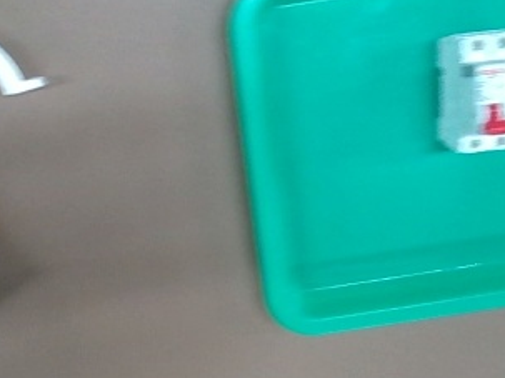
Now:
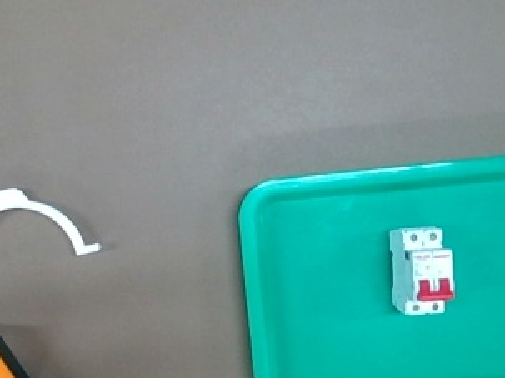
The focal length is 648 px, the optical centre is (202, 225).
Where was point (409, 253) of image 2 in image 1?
[469, 68]
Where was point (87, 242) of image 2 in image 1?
[22, 75]
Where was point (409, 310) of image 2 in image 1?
[464, 147]
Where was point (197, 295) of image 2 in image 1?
[179, 141]
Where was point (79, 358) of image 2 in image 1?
[30, 232]
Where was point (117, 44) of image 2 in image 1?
out of view
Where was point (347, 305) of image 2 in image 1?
[379, 144]
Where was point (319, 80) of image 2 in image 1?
out of view
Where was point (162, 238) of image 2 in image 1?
[126, 65]
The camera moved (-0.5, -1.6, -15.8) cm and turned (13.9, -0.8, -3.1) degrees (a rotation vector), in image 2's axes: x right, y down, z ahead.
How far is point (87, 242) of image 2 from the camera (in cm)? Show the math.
In image 1: (22, 75)
Lens distortion: small
Without the rotation = (22, 75) rotated by (-13.9, 0.8, 3.1) degrees = (40, 226)
Shift in x = 40 − 87 = -47 px
Pixels from centre = 40 − 202 = -162 px
Depth = (focal length × move right − pixels from centre × move ahead) / shift = (648 × (-0.5) − (-162) × (-15.8)) / (-47) = (-324 − 2559.6) / (-47) = -2883.6 / (-47) = 61.4 cm
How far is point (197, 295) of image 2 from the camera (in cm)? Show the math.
In image 1: (179, 141)
Lens distortion: small
Without the rotation = (179, 141) rotated by (-13.9, 0.8, 3.1) degrees = (188, 298)
Shift in x = 188 − 197 = -9 px, too small to triangulate
Depth ≈ 62.2 cm
